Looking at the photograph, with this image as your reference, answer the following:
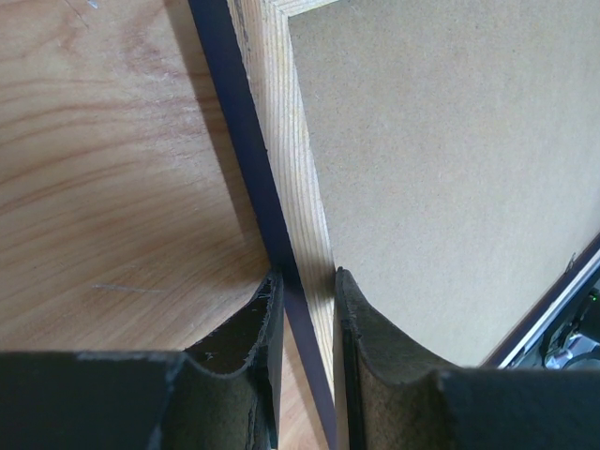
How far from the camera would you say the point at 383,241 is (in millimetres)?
186

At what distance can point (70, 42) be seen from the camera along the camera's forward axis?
0.292 ft

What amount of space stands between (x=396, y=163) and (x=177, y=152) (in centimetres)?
9.4

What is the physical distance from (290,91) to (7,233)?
81 mm

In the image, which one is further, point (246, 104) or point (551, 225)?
point (551, 225)

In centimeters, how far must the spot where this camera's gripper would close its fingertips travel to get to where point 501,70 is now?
14.3

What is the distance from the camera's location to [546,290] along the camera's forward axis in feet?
1.344

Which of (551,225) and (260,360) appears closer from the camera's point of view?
(260,360)

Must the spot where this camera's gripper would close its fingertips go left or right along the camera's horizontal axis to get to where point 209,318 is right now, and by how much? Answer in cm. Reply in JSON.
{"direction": "left", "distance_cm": 3.6}

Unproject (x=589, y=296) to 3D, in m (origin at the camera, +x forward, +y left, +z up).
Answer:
(0.528, -0.390, -0.097)

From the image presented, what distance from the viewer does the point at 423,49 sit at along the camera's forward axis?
156mm

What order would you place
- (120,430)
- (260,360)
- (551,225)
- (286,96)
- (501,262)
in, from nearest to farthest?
(120,430) < (260,360) < (286,96) < (501,262) < (551,225)

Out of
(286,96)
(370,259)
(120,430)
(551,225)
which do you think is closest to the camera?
(120,430)

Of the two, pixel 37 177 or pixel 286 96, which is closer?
pixel 37 177

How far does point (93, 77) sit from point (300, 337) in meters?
0.125

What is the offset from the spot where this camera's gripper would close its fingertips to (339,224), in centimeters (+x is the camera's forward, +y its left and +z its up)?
(1.3, -1.2, 1.9)

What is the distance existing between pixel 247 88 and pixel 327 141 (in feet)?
0.130

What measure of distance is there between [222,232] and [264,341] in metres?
0.058

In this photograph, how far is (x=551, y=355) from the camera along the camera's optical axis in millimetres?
513

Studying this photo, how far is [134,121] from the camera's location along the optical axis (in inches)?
4.07

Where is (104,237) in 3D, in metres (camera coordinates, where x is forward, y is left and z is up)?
(0.110, 0.052, -0.003)

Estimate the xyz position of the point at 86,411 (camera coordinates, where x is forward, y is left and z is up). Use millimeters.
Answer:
(31, 16, -14)

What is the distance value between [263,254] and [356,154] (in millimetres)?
51

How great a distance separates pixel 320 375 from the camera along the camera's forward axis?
0.607ft

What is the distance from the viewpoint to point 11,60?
0.277ft

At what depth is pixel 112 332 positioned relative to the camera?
12.2 centimetres

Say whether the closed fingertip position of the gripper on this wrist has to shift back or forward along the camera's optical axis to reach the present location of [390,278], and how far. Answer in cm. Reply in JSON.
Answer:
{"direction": "forward", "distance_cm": 5.3}
